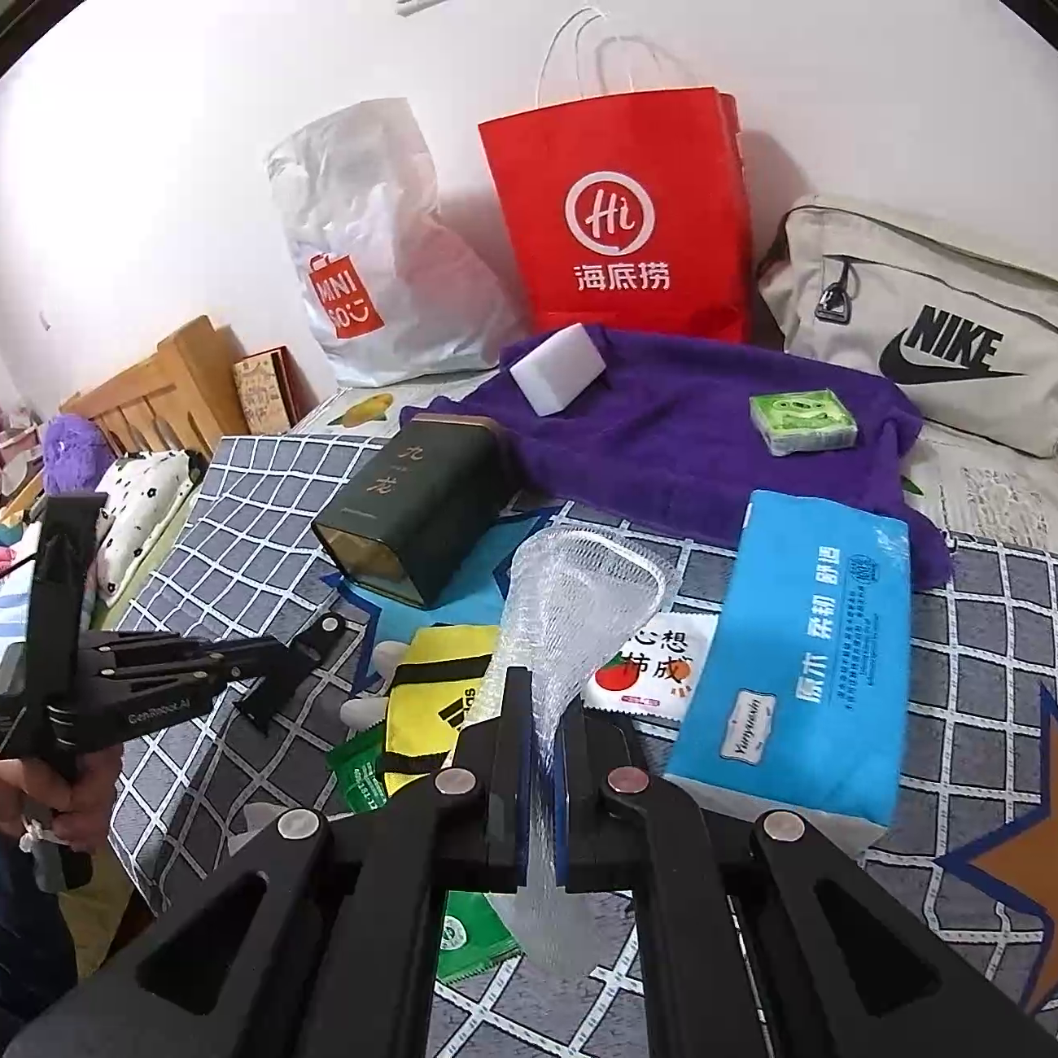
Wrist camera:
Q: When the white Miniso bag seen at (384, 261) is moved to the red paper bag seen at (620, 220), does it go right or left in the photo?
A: Right.
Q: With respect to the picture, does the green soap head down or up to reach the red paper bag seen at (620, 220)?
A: Up.
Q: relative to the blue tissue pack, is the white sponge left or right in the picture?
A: Left.
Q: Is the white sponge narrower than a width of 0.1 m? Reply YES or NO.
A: YES.
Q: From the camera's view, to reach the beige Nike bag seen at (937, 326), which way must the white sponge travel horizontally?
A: Right.
